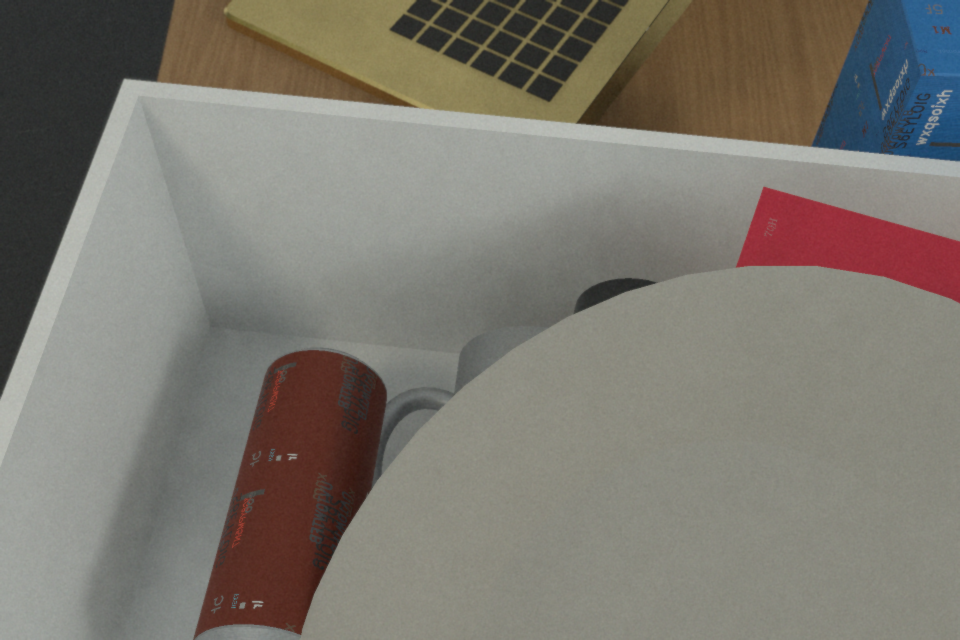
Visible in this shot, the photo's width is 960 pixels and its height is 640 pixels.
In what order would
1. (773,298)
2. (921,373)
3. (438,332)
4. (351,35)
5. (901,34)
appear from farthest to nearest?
(351,35) → (438,332) → (901,34) → (773,298) → (921,373)

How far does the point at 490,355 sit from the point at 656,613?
0.179 m

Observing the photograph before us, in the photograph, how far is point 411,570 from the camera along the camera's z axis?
403 mm

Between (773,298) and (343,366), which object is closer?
(773,298)

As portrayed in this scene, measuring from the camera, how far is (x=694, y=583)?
0.354 m

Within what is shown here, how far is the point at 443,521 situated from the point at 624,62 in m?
0.258

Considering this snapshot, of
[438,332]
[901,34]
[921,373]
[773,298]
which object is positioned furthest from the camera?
[438,332]

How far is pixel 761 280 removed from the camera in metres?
0.386

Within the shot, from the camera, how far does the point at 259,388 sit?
1.881 feet

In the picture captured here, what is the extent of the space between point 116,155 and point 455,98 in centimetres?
27.4

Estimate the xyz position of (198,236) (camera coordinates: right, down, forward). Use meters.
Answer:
(-0.128, -0.038, 0.527)

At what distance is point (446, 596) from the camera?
15.55 inches

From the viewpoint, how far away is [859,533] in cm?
33.6

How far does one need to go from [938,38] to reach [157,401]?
14.05 inches

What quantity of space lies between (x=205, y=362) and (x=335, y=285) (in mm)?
85

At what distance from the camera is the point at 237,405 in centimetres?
56.8

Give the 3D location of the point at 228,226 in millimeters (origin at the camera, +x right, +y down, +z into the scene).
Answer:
(-112, -42, 518)

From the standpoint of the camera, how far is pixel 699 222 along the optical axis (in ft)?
1.574

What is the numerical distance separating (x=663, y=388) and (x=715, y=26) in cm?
40.0

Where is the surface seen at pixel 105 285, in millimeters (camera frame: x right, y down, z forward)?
(-142, -13, 439)

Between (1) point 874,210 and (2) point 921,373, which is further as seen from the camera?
(1) point 874,210

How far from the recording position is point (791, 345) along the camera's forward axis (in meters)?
0.374
